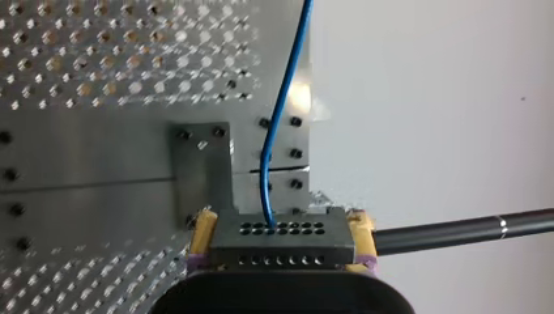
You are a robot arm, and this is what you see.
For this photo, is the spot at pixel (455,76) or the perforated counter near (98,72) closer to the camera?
The perforated counter near (98,72)
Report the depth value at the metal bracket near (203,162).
352 mm
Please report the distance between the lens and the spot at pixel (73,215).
341 mm
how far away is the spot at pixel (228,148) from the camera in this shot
353 mm
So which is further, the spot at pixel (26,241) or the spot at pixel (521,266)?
The spot at pixel (521,266)
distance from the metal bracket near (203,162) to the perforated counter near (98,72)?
111 mm
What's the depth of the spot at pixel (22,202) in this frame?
329 mm
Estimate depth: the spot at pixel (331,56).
376 mm
